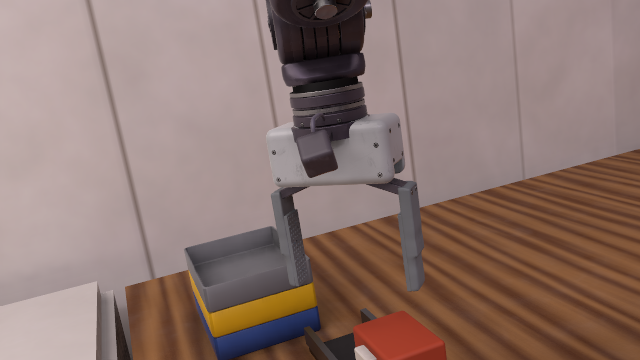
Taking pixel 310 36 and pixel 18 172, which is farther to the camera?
pixel 18 172

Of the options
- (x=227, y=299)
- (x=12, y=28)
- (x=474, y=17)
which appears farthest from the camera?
(x=474, y=17)

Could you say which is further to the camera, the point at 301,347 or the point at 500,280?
the point at 500,280

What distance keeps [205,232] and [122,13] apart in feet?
1.454

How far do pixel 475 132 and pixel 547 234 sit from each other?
17.20 inches

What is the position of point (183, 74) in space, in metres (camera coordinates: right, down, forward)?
(-0.260, -0.201, 1.102)

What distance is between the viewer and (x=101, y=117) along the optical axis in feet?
3.488

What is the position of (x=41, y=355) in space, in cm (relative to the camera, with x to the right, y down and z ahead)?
(-36.1, 22.8, 75.0)

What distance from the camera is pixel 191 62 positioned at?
1103 mm

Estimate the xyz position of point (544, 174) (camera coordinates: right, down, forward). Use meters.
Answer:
(0.511, -0.013, 1.317)

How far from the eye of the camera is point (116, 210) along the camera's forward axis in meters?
1.100

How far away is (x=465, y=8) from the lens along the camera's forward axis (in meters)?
1.291

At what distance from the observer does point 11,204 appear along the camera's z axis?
40.74 inches

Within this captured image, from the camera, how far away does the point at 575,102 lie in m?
1.443

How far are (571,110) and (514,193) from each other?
376 millimetres

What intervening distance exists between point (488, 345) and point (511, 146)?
2.698ft

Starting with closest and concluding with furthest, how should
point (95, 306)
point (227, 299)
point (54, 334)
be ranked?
1. point (227, 299)
2. point (54, 334)
3. point (95, 306)

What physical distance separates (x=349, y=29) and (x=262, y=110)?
729mm

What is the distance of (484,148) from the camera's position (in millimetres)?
1370

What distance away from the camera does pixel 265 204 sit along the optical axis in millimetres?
1202

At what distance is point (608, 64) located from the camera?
1.460 meters

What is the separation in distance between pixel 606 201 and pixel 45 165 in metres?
1.033

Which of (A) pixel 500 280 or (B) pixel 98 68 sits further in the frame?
(B) pixel 98 68
